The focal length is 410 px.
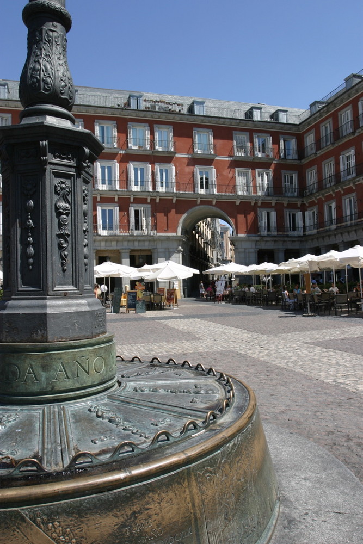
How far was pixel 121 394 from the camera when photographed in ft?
9.82

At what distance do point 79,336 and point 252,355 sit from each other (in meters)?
5.75

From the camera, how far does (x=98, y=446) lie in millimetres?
2191

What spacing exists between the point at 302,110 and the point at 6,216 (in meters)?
48.2

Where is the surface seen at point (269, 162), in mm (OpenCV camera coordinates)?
(7996, -10008, 37250)

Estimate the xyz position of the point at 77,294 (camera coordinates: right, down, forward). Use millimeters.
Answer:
(-776, 164, 3031)

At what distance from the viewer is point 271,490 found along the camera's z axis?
8.31ft

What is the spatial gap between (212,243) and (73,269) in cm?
7477

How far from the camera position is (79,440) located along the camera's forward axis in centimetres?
224

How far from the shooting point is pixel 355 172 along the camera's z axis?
3097 cm

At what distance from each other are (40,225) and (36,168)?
0.41 metres

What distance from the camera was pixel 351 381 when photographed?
582 cm

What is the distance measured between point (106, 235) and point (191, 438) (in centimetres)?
3148

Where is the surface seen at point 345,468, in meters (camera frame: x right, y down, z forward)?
(1.23, 1.47, 3.05)

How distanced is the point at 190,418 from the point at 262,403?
2556 mm

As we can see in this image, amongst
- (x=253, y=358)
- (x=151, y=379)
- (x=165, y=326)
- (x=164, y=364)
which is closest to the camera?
(x=151, y=379)

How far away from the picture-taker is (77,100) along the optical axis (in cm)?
3522

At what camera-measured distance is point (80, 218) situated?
310 cm

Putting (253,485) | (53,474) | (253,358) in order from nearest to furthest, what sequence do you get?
(53,474)
(253,485)
(253,358)

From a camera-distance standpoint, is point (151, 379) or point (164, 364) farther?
point (164, 364)

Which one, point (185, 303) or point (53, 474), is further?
point (185, 303)

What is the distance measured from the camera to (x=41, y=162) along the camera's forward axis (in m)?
2.91

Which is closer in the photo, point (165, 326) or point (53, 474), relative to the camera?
point (53, 474)
